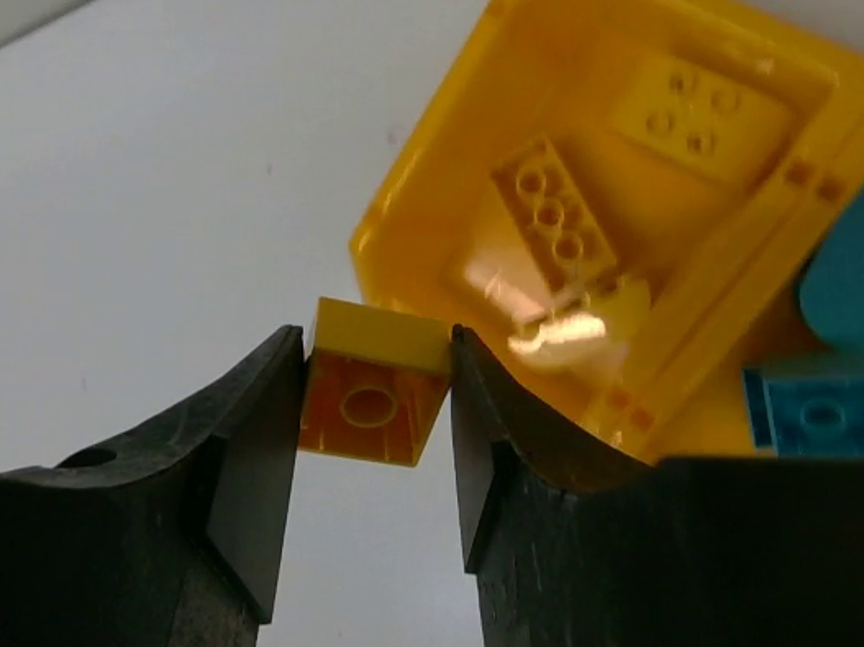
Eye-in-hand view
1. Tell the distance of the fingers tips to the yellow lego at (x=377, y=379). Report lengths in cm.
0.9
